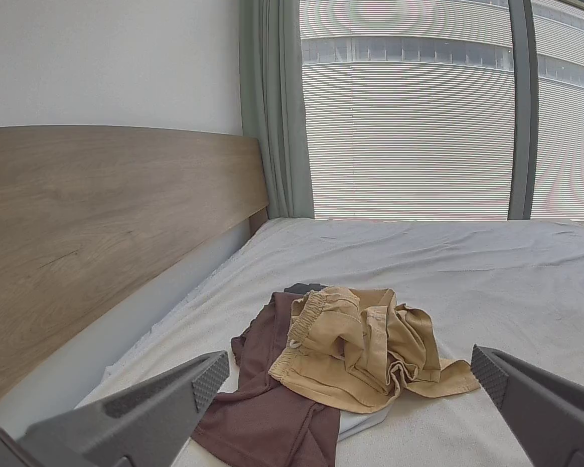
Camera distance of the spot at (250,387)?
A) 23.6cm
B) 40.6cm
B) 40.6cm
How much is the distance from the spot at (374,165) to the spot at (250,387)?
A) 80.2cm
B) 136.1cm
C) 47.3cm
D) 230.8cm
B) 136.1cm
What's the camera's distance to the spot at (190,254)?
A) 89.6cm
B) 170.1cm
A) 89.6cm
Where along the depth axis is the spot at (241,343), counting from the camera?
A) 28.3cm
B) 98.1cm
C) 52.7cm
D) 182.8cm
C) 52.7cm
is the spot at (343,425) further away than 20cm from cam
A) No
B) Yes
B) Yes
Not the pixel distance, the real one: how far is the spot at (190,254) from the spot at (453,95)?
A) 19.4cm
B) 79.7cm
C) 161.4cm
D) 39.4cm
C) 161.4cm
